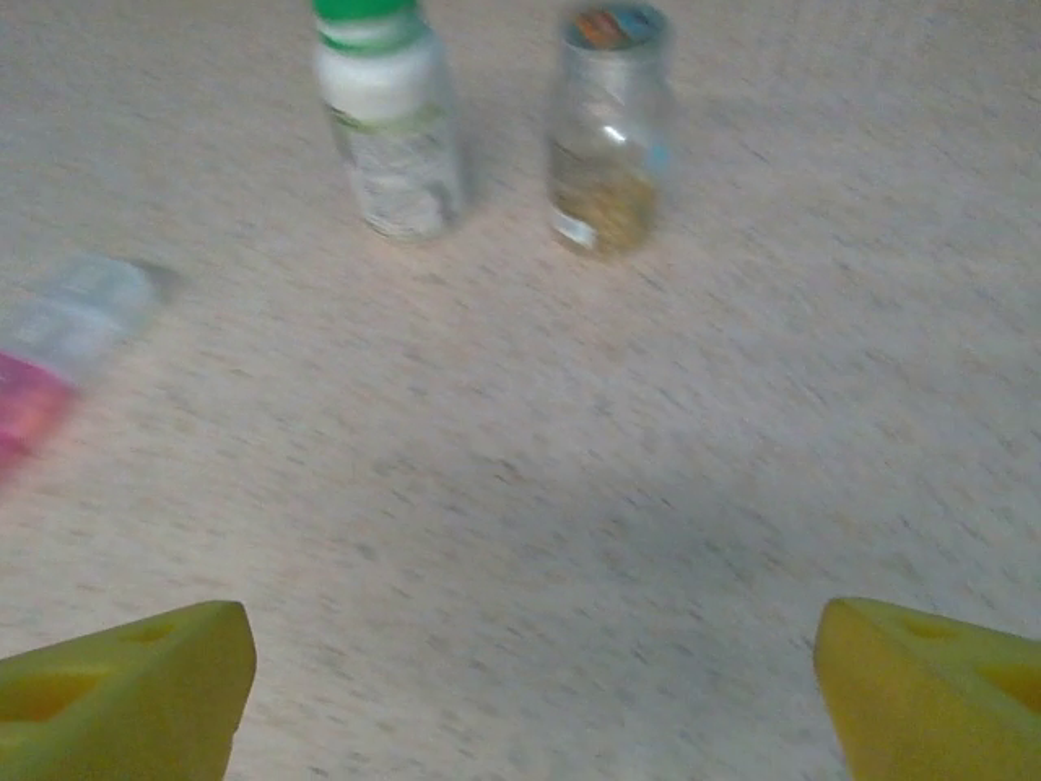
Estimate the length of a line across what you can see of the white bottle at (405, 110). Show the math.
Actual size ≈ 5.1 cm
Edge pixels: (334, 128), (454, 99)
Size in the image = √((454 - 334)² + (128 - 99)²) = 123 px
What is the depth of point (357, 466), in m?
0.242
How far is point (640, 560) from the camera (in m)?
0.216
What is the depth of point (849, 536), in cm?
21.6
